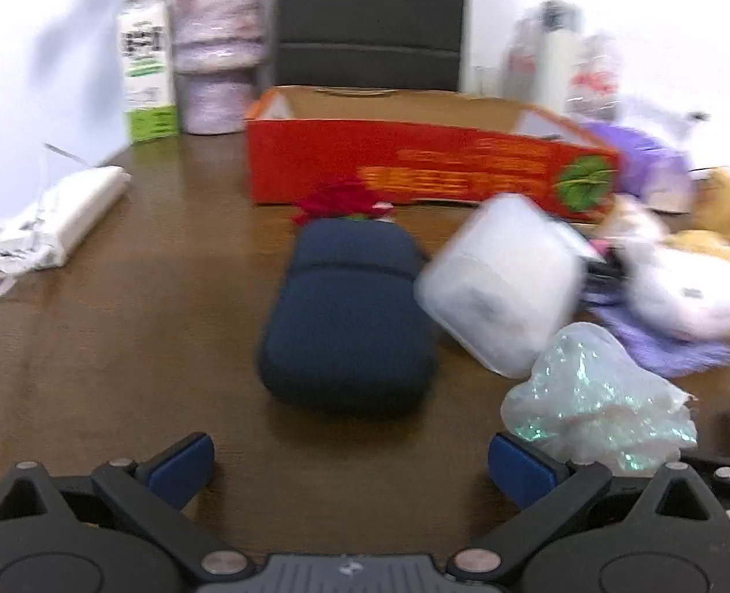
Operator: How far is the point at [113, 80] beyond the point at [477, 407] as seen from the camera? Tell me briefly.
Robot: Looks like 39.7 cm.
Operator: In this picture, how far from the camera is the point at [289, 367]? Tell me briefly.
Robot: Looks like 15.6 cm.
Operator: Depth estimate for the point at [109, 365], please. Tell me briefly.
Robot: 18.4 cm from the camera.
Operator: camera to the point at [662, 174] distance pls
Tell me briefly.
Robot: Close to 39.1 cm.
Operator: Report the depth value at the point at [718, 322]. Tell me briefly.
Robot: About 18.4 cm.
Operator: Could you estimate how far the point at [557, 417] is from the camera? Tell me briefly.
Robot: 12.1 cm.
